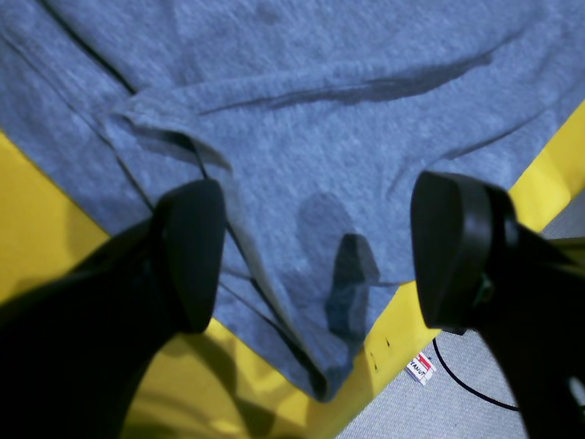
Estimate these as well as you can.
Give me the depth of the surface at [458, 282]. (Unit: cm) ~7.8 centimeters
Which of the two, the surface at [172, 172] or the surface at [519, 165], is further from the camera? the surface at [519, 165]
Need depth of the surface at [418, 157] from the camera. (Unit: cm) ~21.0 centimeters
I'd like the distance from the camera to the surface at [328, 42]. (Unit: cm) ~21.1 centimeters
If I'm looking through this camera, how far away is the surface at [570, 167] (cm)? ~25.4 centimeters
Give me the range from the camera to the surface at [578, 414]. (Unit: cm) ~5.6 centimeters
